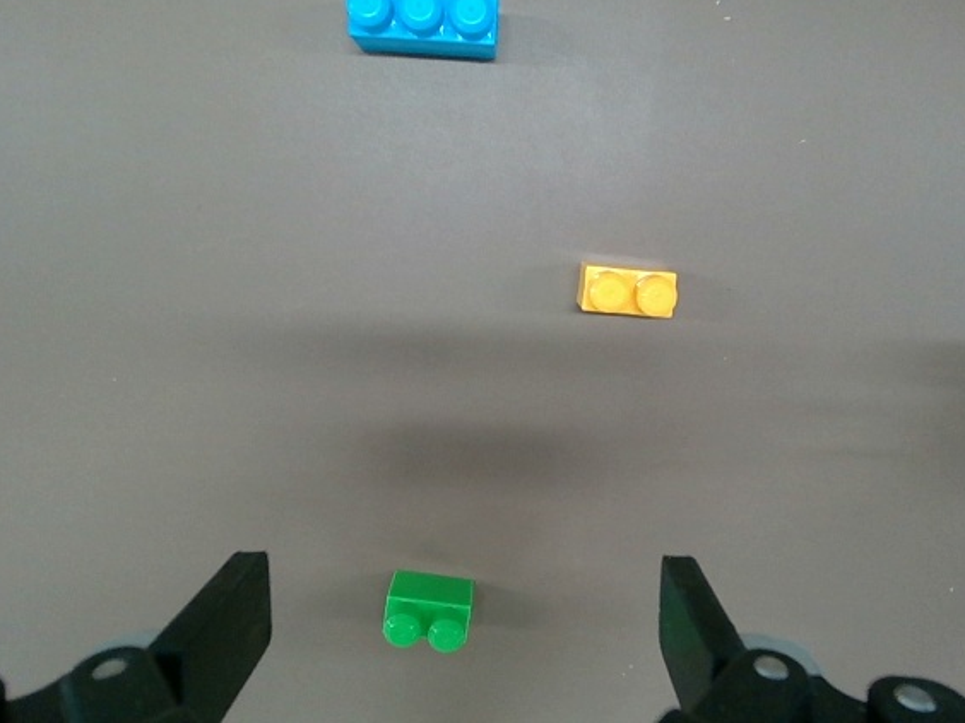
### is the yellow block more right than the gripper fingers
yes

### Q: fingertip offset to the blue brick seen at <420, 21> in gripper frame, in cm? Just the number. Positive means right and down and forward.
[-4.6, -22.6, 26.7]

### Report fingertip-to-small green two-stud brick seen at <430, 607> range. Measure in cm. Just the number.
35.5

### Would the yellow block remain out ahead of the end effector after it moves 10 cm forward?
yes

